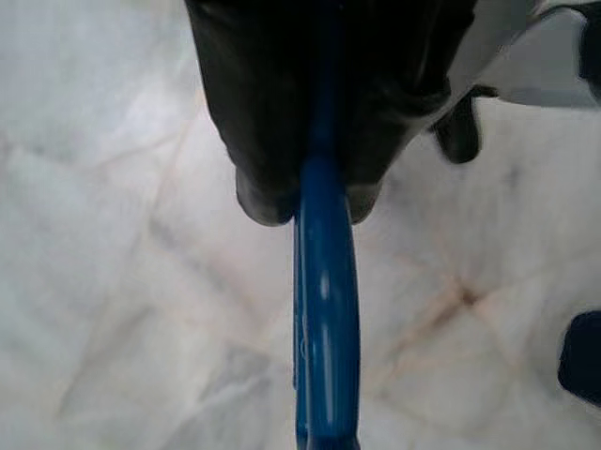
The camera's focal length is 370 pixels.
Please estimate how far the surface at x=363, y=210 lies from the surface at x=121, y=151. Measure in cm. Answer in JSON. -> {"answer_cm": 62}
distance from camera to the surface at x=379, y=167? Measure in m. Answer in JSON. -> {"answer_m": 0.07}
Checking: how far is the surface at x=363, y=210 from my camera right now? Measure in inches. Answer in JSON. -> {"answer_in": 3}
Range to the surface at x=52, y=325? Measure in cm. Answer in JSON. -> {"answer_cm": 62}
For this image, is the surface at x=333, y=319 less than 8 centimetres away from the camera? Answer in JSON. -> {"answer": true}
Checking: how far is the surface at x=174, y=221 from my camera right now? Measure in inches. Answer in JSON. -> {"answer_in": 24}
